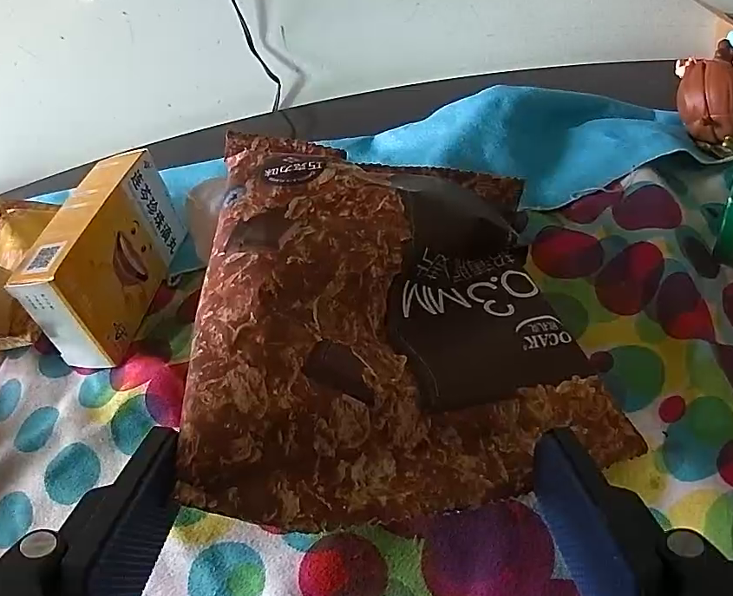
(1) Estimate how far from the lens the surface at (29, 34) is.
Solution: 28.8cm
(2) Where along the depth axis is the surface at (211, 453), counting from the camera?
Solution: 10.6cm
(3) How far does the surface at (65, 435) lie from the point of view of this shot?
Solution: 17.3cm
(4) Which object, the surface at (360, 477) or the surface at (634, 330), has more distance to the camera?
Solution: the surface at (634, 330)
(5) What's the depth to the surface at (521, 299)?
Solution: 14.7cm
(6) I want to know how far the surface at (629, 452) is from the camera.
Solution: 12.0cm
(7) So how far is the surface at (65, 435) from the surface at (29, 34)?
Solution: 29.2cm
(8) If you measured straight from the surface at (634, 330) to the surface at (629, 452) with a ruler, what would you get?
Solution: 4.7cm
